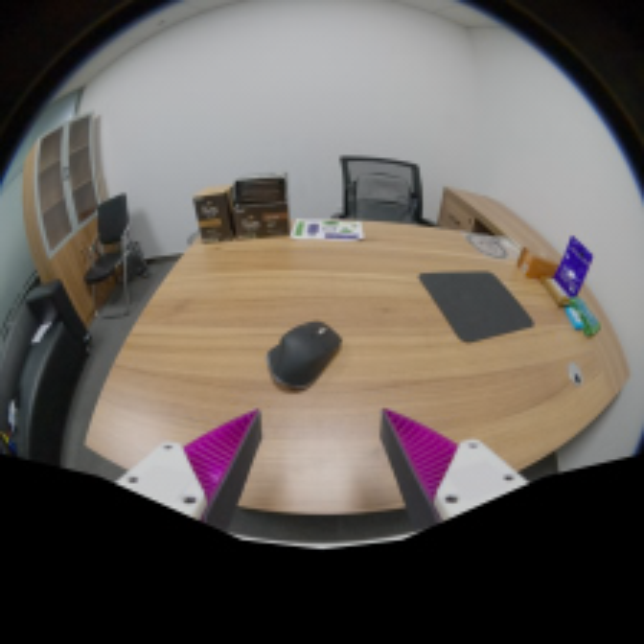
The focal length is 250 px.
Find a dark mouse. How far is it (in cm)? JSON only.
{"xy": [303, 355], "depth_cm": 32.7}
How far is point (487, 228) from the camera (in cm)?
104.1
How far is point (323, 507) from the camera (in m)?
0.217
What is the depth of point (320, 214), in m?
1.797
